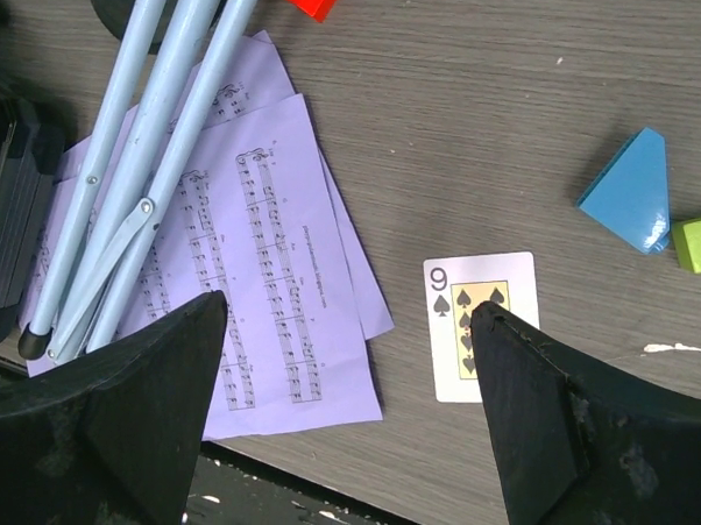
- From the gripper, is the card at (467, 281) toward the left or right edge of the image?
- right
- do the fingertips overshoot the card at (467, 281) when the gripper goes 200 millimetres forward? Write 1 for yes and 0 for no.
- 1
